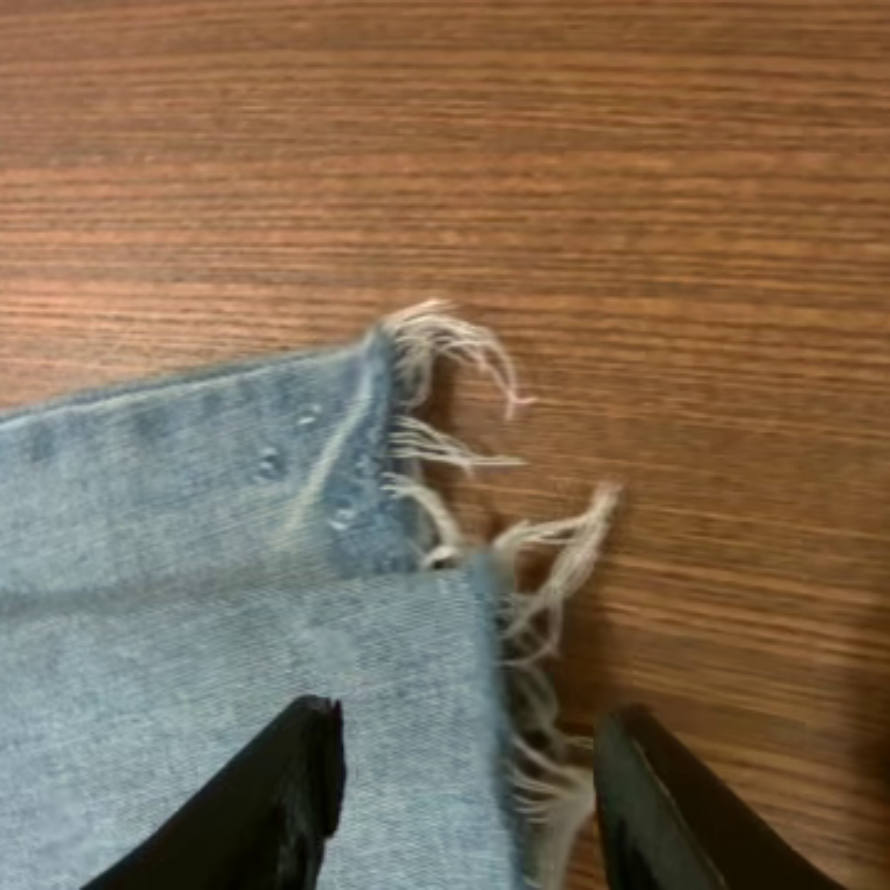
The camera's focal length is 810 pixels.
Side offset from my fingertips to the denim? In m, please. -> left: 0.092 meters
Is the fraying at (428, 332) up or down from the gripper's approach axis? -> up
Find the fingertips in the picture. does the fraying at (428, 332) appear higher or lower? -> higher
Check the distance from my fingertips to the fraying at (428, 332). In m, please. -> 0.077 meters
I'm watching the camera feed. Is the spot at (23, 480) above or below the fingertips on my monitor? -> above
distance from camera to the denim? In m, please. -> 0.163 meters
